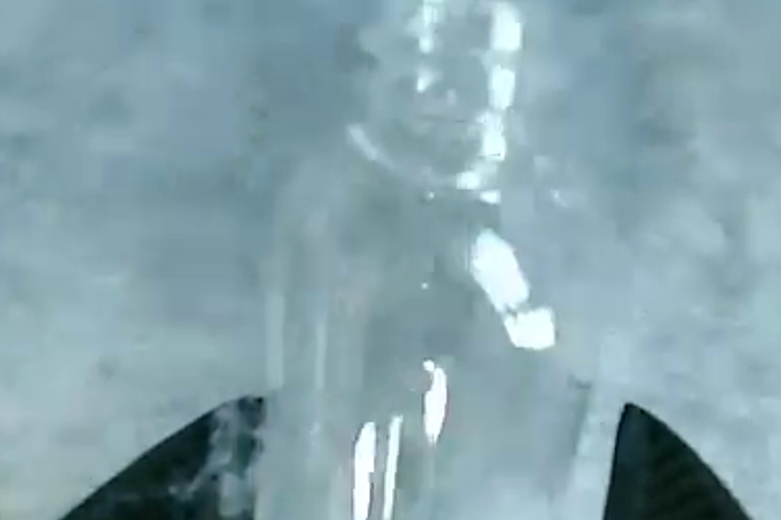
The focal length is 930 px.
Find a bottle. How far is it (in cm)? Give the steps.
Pixel: (428, 381)
Edge pixels: (268, 342), (573, 355)
Apparent size = √((573 - 268)² + (355 - 342)²) = 305 px
True size ≈ 4.4 cm
Distance from the camera = focal length · true size / apparent size = 930 · 4.4 / 305 = 13.4 cm
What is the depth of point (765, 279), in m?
0.132
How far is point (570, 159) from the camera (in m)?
0.125
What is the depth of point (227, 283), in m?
0.138
